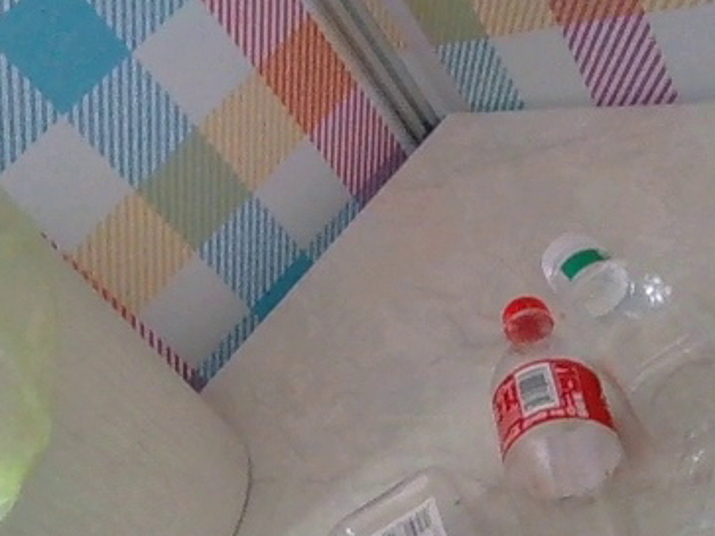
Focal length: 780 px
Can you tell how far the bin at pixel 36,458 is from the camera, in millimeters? About 433 mm
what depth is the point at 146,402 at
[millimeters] About 508 mm
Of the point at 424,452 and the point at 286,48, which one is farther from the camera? The point at 286,48
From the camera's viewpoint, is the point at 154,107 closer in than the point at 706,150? No
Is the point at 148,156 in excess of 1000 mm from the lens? No
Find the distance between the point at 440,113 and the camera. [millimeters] About 887 mm
